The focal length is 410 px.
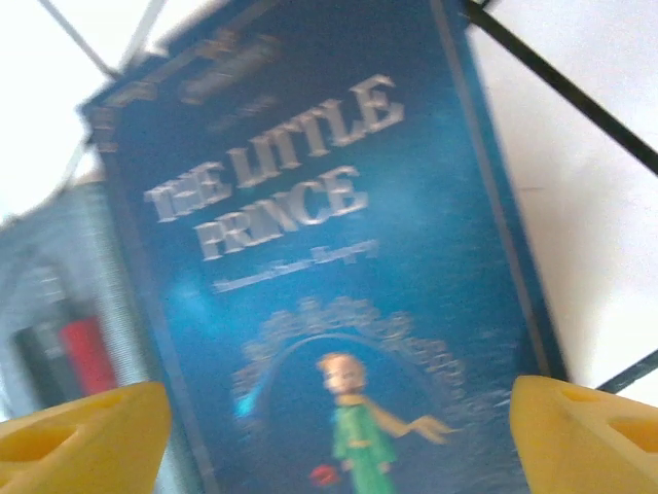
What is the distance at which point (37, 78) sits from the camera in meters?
0.189

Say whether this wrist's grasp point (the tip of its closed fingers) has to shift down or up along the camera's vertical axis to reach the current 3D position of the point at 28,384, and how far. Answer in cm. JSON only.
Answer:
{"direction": "down", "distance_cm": 3.8}

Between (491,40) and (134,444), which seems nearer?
(134,444)

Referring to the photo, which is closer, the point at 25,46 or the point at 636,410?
the point at 636,410

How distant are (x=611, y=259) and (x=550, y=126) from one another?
0.040 m

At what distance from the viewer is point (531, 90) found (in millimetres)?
112

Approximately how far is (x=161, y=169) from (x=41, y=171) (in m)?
0.104

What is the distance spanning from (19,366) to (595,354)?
271 mm

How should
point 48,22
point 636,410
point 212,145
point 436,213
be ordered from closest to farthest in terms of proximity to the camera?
point 636,410
point 436,213
point 212,145
point 48,22

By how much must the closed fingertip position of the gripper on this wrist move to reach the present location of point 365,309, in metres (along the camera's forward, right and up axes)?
(0.024, 0.008, 0.018)

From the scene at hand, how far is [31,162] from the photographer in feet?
0.653

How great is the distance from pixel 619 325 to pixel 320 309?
0.273 feet

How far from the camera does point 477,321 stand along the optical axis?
106mm

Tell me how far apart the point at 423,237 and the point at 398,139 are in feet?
0.086

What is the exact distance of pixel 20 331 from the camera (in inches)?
8.59

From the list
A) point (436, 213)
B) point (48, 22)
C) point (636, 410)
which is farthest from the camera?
point (48, 22)

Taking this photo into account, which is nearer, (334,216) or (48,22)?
(334,216)

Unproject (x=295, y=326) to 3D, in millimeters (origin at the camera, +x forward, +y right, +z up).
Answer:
(126, -10, -23)

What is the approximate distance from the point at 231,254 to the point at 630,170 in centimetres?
11.5

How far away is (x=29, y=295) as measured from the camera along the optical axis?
211 millimetres

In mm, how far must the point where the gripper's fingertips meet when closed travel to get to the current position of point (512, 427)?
41

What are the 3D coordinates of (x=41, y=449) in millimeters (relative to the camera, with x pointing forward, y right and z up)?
(72, -52, -36)

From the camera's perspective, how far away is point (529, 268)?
100 millimetres

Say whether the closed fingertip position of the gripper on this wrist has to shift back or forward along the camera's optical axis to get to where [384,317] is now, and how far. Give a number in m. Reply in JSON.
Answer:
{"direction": "forward", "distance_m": 0.022}

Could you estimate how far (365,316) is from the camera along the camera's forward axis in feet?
0.384

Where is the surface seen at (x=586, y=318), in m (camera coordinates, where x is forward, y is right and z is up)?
(0.113, 0.073, -0.019)

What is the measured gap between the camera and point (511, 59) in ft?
0.369
